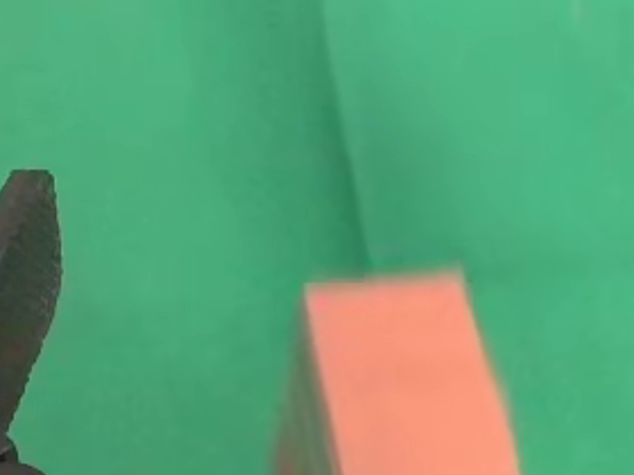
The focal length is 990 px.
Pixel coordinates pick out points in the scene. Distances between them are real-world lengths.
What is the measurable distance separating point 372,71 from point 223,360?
0.241m

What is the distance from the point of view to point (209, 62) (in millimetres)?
698

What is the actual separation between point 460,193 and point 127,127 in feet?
0.748

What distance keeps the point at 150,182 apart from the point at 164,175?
0.033 ft

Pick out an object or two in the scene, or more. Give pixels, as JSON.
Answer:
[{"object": "box", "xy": [404, 412]}]

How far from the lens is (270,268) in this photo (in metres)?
0.614

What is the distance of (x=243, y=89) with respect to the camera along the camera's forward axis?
687 mm

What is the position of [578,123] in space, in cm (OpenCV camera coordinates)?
(18.0, -7.9, 67.7)

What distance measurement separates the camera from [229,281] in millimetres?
608

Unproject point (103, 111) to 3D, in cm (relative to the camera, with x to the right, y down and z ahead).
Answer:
(-14.7, -8.7, 67.4)

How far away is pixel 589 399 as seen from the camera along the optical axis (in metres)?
0.574

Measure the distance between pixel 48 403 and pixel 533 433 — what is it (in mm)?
273

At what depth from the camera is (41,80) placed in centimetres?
68.8

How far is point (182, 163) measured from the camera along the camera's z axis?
652 mm

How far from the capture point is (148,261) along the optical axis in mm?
615
